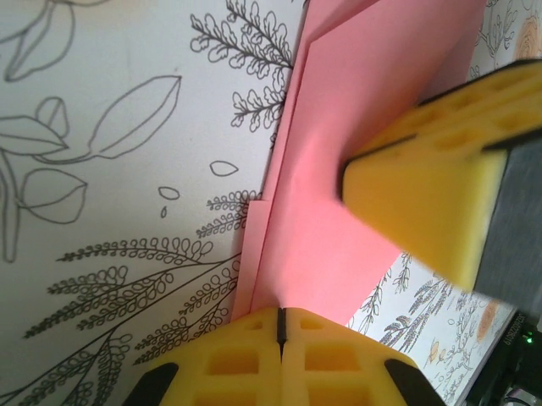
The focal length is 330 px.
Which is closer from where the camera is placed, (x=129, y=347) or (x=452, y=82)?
(x=129, y=347)

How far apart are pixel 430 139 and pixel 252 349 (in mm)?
66

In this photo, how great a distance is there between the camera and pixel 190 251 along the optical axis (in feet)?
0.235

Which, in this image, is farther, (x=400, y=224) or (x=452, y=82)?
(x=452, y=82)

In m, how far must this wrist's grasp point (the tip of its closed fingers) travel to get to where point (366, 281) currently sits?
0.044

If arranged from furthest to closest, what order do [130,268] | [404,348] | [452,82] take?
[404,348], [452,82], [130,268]

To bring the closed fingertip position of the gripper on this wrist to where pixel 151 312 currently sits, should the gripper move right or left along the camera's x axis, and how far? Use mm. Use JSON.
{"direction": "left", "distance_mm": 28}

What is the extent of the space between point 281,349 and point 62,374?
0.135 feet

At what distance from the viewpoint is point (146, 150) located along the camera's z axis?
0.060 metres

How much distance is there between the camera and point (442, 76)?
0.401 ft

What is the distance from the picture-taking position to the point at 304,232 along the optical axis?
9.2 cm

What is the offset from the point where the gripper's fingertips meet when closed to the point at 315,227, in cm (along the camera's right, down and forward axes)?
(1.0, -2.8, 0.0)

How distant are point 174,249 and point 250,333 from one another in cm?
2.6

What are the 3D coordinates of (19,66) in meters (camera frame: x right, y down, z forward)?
(-0.036, -0.019, 0.046)

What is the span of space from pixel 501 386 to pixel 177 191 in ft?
1.340

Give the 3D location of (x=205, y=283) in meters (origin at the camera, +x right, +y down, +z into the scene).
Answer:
(-0.016, 0.019, 0.076)

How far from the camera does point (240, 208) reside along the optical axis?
0.255ft

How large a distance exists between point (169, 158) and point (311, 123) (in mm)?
37

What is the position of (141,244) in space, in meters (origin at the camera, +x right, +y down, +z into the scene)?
(-0.026, 0.008, 0.064)

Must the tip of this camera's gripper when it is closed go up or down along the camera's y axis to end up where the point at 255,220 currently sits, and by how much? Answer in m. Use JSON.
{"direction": "up", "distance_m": 0.030}

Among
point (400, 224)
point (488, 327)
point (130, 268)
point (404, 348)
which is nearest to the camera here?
point (130, 268)

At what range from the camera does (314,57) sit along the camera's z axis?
0.080 m

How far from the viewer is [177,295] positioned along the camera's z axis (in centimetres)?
7.2

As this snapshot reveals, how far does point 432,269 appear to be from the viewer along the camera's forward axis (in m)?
0.081

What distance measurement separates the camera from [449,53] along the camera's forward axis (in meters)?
0.122

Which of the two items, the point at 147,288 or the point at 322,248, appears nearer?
the point at 147,288
